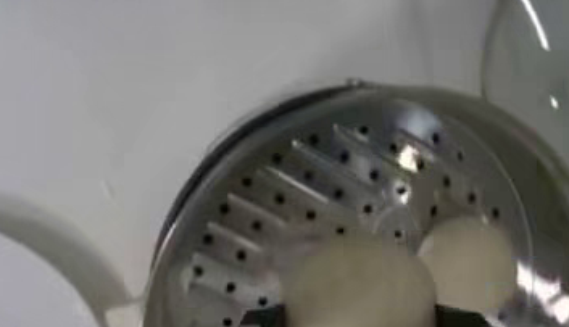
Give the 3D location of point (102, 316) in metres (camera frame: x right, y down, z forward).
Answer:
(-0.165, 0.140, 0.491)

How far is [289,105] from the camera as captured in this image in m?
0.34

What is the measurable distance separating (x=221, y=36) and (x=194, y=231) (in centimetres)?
20.3

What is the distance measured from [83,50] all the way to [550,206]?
388mm

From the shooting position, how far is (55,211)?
0.47 metres

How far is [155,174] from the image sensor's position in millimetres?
484

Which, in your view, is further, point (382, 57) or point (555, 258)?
point (382, 57)

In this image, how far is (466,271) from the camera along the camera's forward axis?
34.6 cm

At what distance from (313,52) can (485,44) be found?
17.8 centimetres

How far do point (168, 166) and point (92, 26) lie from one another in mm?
131

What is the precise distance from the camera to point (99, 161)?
0.47 metres

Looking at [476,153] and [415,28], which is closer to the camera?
[476,153]

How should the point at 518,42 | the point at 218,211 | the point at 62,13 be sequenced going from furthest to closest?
the point at 518,42, the point at 62,13, the point at 218,211

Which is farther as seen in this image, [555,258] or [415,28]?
[415,28]

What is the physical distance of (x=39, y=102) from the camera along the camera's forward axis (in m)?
0.46

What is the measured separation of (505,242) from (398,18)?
24.3 centimetres

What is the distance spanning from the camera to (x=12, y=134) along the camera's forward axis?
0.46 metres

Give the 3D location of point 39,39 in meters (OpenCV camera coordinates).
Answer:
(-0.198, -0.100, 0.457)

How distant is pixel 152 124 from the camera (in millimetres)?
479

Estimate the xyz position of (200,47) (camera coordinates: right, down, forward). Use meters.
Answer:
(-0.072, -0.101, 0.477)

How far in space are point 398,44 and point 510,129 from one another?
0.22 metres

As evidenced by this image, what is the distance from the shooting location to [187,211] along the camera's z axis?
32.1 cm

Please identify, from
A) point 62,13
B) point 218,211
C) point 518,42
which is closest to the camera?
point 218,211
